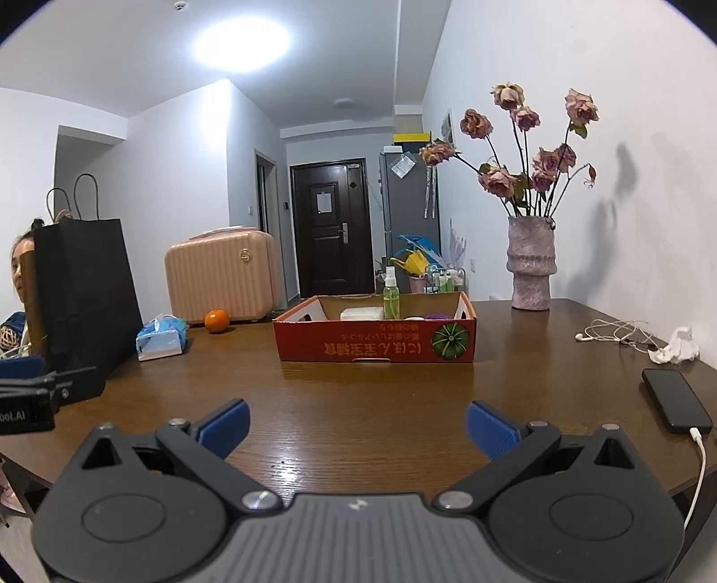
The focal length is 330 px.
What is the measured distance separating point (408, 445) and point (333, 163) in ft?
16.635

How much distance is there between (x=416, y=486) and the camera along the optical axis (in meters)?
0.251

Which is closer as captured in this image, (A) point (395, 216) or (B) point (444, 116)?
(B) point (444, 116)

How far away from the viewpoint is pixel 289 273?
4.781 meters

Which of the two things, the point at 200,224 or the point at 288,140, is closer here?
the point at 200,224

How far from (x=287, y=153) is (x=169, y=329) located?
488.4cm

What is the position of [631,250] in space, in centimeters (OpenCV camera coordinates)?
(62.4, -16.8, 56.4)

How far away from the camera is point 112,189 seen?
274.6cm

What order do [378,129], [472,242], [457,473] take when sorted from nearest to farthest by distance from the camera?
[457,473] < [472,242] < [378,129]

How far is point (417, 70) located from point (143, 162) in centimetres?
293.5

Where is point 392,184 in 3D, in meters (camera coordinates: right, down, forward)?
(0.324, -1.391, 3.119)

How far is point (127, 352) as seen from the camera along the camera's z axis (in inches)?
24.36

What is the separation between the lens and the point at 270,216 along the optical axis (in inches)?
164.25

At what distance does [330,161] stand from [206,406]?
16.340 feet

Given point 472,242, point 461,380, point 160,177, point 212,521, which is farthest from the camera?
point 160,177

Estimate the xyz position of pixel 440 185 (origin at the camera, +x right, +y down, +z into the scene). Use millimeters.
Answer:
(769, -1320, 2936)

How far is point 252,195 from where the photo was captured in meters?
3.392

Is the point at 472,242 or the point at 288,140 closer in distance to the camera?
the point at 472,242

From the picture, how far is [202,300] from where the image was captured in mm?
820

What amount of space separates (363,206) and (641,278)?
4.633 m

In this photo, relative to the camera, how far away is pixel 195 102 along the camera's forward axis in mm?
2511

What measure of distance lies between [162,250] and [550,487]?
3.591 metres

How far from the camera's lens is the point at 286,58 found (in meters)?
2.332
